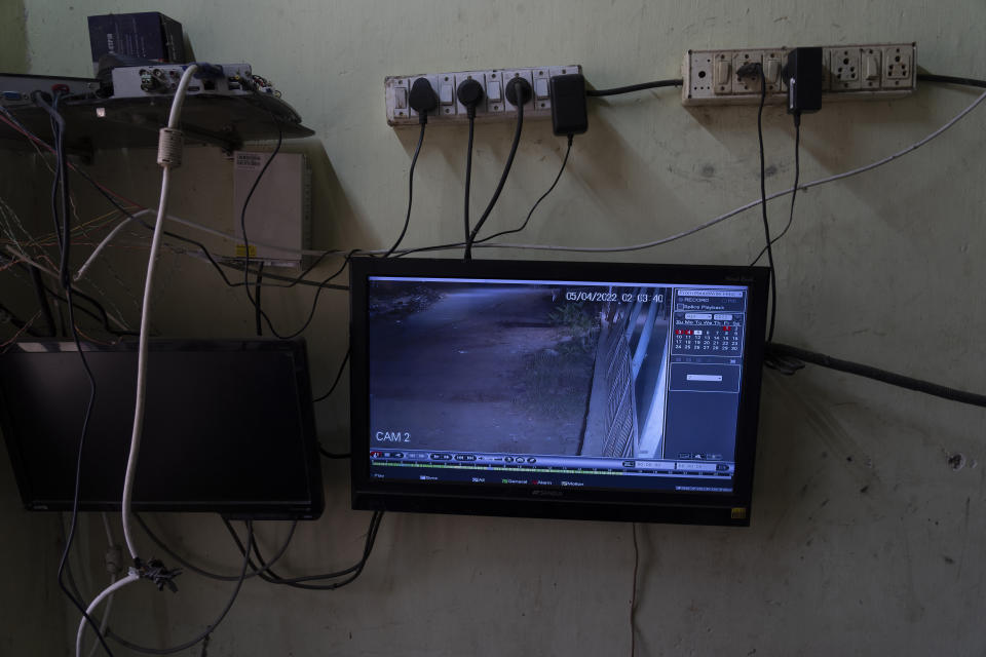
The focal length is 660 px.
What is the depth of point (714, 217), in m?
0.808
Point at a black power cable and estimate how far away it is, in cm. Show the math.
Pixel: (763, 187)
Edge pixels: (755, 62), (771, 339)
Size in pixels = √((771 - 755)² + (339 - 62)²) = 277 px
Real size ≈ 31.7 cm
Depth = focal length × real size / size in pixels = 660 × 31.7 / 277 = 75.5 cm
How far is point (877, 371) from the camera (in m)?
0.779
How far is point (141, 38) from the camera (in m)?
0.807
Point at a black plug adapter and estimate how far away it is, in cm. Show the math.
Pixel: (803, 80)
Edge pixels: (798, 119), (804, 48)
Size in pixels = √((804 - 798)² + (119 - 48)²) = 71 px
Real size ≈ 8.0 cm
Depth = focal length × real size / size in pixels = 660 × 8.0 / 71 = 74.4 cm
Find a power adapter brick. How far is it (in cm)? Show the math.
Pixel: (568, 104)
Edge pixels: (566, 75), (570, 136)
Size in pixels = √((570 - 566)² + (136 - 75)²) = 61 px
Real size ≈ 7.0 cm
Depth = focal length × real size / size in pixels = 660 × 7.0 / 61 = 75.7 cm
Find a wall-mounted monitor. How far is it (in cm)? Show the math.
Pixel: (557, 387)
Edge pixels: (353, 384), (757, 393)
Size in pixels = √((757 - 353)² + (393 - 384)²) = 404 px
Real size ≈ 46.0 cm
Depth = focal length × real size / size in pixels = 660 × 46.0 / 404 = 75.1 cm
